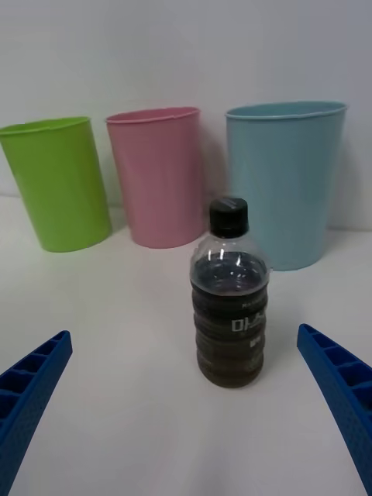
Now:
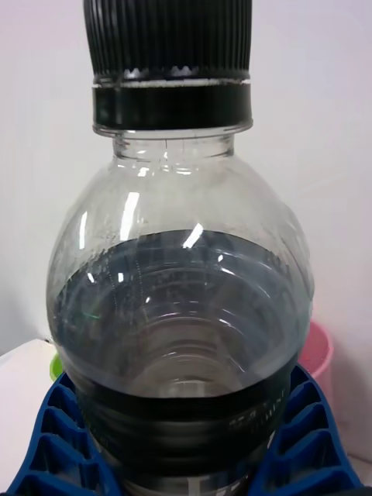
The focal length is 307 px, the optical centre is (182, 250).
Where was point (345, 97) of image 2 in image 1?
out of view
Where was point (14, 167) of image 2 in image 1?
out of view
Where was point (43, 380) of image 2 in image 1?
out of view
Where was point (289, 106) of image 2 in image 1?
out of view
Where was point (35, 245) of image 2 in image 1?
out of view
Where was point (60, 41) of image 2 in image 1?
out of view
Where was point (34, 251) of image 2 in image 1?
out of view
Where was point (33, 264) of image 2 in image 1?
out of view
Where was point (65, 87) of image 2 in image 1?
out of view
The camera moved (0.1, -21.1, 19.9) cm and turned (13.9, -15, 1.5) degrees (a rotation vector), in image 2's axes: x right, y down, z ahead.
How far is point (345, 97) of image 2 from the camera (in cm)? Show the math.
Same point in image 1: out of view, so can't triangulate
Depth ≈ 29.0 cm
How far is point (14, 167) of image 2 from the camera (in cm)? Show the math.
Same point in image 1: out of view, so can't triangulate
Depth ≈ 67.5 cm
